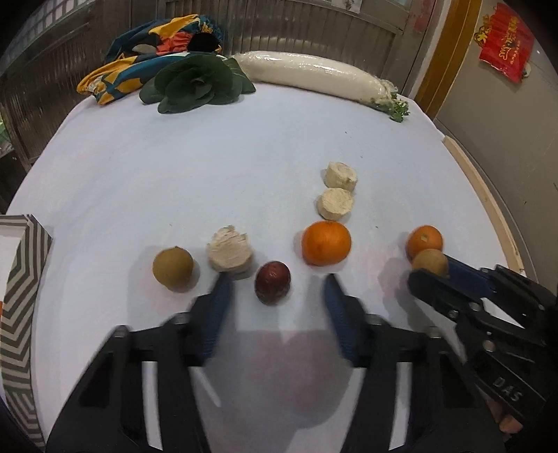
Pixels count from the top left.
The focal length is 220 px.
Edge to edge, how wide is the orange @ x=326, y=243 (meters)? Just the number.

0.032

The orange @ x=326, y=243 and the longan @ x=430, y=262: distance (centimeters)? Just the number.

7.2

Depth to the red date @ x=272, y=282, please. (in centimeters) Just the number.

10.7

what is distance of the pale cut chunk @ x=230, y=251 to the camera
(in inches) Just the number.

4.7

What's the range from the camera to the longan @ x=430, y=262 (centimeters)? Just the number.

11.1

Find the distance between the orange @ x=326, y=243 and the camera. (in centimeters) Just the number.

12.2

